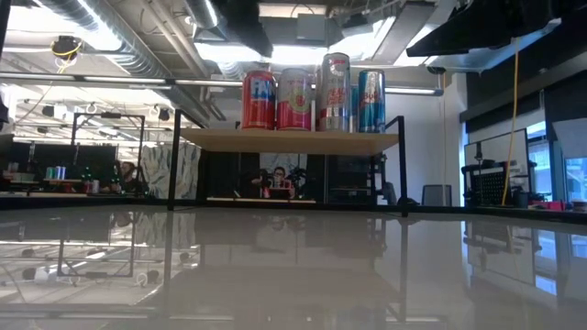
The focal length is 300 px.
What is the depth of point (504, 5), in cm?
26.4
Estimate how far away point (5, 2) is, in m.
0.415
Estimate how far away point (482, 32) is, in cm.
28.8
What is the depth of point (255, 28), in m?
0.533
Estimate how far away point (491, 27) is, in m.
0.279
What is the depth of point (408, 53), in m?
0.388
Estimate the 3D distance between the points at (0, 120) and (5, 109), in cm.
2.7
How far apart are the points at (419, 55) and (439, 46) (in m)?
0.080
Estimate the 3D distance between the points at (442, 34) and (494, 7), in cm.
4.7
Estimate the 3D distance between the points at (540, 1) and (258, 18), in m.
0.403
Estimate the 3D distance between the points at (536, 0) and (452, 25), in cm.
6.8
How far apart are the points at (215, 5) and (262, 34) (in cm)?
11.1
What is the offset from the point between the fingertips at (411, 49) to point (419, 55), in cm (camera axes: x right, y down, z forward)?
2.2, -0.4, 3.0
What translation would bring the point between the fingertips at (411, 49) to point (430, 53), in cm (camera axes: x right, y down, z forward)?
3.5, -0.6, 2.7
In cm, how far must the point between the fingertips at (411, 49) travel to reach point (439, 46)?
5.1
